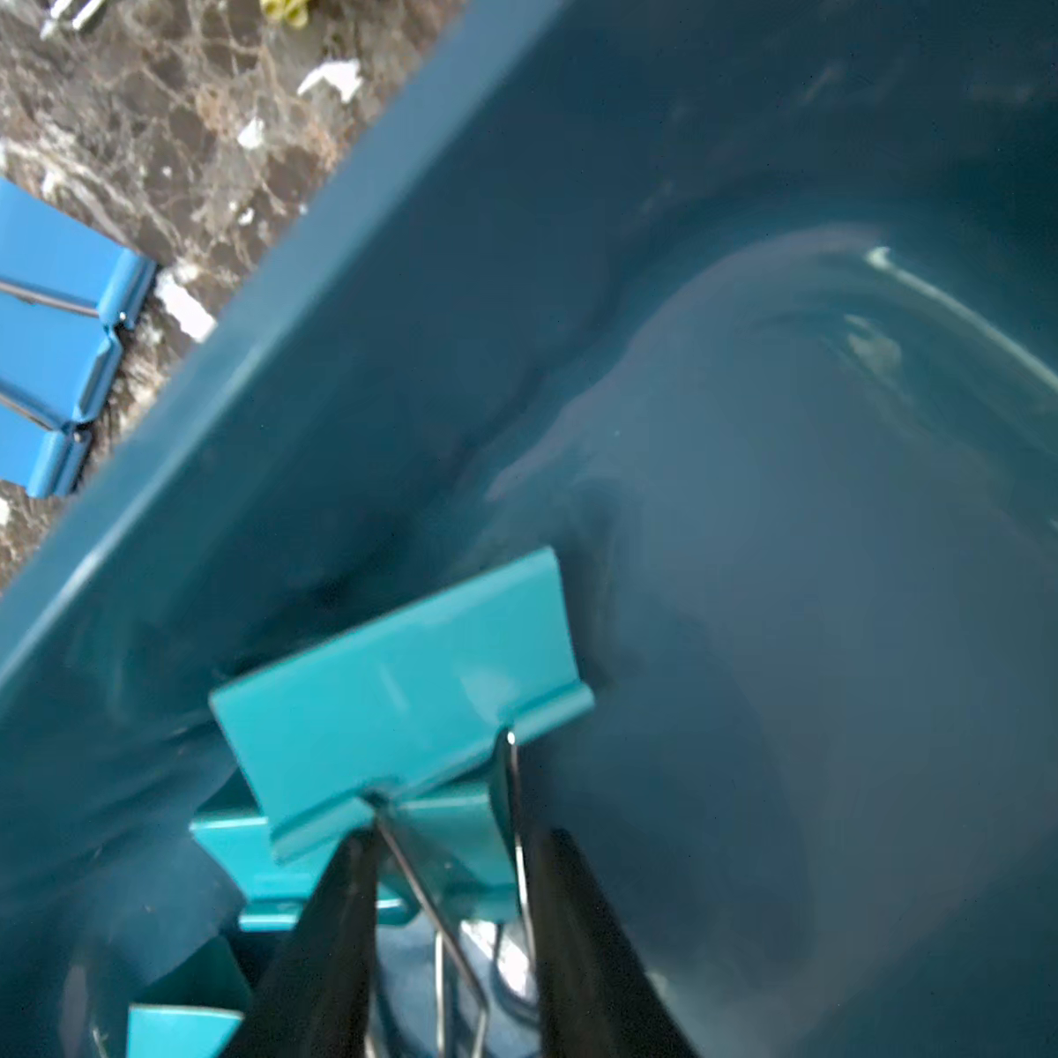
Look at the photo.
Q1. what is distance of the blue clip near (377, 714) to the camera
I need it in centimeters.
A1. Its depth is about 8.2 cm.

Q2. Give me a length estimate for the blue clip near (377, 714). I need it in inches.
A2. Looks like 1.9 in.

